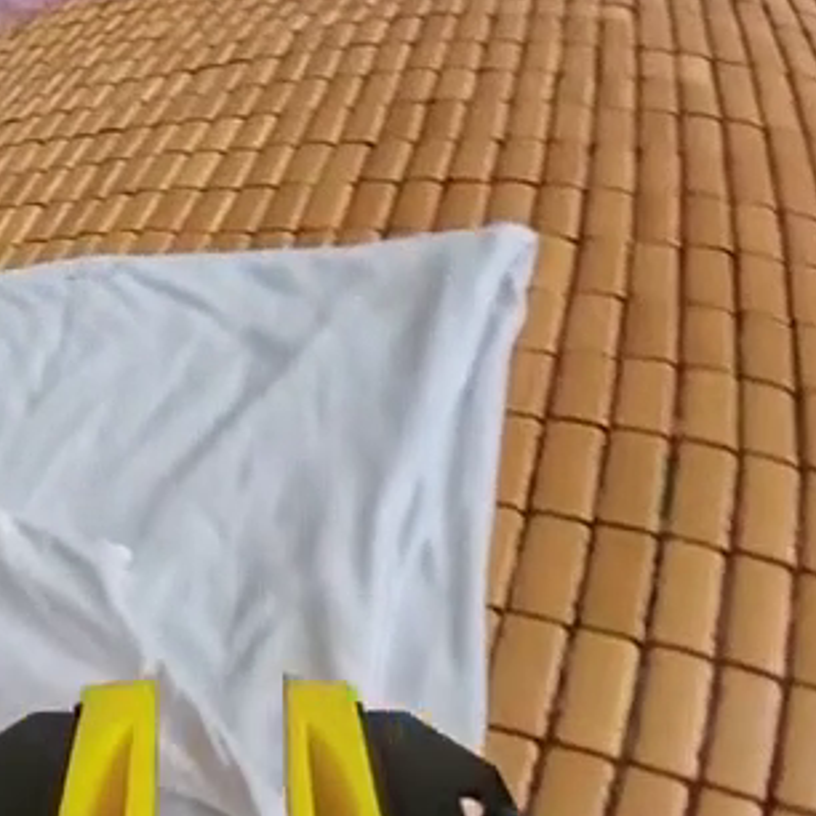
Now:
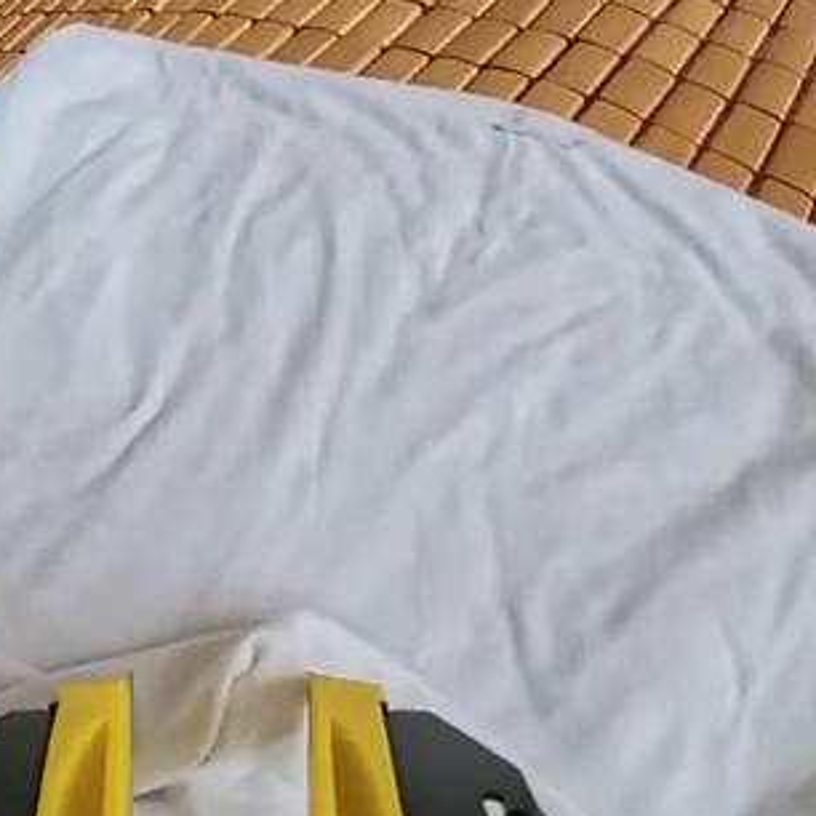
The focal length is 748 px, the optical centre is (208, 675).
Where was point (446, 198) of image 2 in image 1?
[40, 337]
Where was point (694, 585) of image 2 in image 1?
[186, 500]
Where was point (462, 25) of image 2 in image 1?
[65, 210]
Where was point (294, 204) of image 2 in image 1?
out of view
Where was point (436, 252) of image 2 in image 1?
[34, 379]
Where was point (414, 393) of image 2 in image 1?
[24, 460]
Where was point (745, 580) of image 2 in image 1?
[218, 483]
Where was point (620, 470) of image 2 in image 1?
[139, 456]
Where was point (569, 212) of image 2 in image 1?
[114, 316]
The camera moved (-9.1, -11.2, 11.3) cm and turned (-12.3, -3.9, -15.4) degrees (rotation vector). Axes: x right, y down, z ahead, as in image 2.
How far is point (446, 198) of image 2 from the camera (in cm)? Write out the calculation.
In image 1: (40, 337)
Lens distortion: too large to triangulate
Estimated depth ≈ 23.5 cm
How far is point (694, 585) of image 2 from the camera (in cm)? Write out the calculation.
In image 1: (186, 500)
Lens distortion: too large to triangulate
Estimated depth ≈ 17.7 cm
